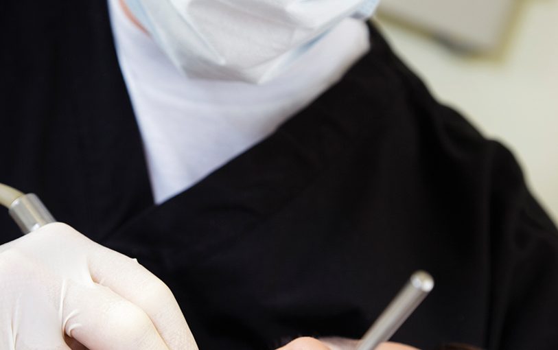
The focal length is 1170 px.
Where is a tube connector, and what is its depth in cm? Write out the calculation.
Pixel: (30, 213)
Edges: (12, 203), (55, 222)
Apparent size = sqrt((55 - 12)^2 + (222 - 203)^2) = 47 px
Actual size ≈ 2.3 cm
Depth = focal length * actual size / apparent size = 1170 * 2.3 / 47 = 57.3 cm
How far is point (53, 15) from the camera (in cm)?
73.9
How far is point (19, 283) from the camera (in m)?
0.56
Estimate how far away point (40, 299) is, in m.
0.56
